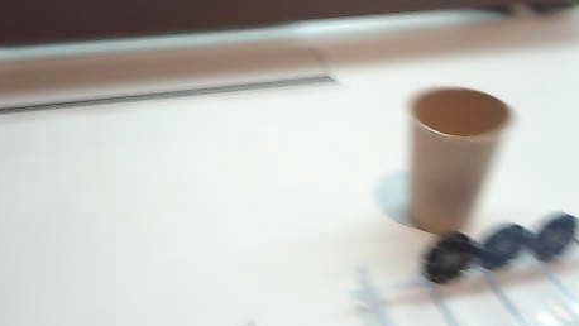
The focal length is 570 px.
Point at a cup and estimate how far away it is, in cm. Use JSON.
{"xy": [459, 124], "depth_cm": 42.8}
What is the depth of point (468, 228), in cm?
43.2
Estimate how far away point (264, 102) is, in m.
0.596
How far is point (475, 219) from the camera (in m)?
0.441
